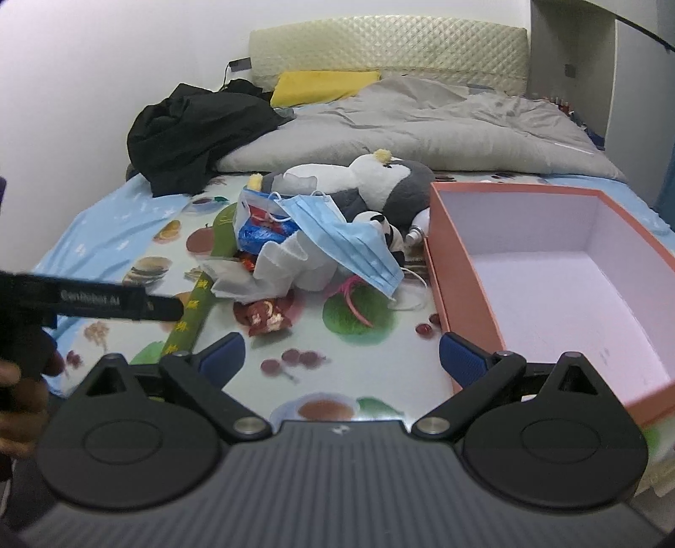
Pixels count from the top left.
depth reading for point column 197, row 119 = 724 millimeters.
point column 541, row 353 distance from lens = 295 millimeters.
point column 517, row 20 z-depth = 1350 millimeters.
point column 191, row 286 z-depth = 441 millimeters.
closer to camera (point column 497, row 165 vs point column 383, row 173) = Point column 383, row 173.
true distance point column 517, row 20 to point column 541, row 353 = 2183 millimeters.
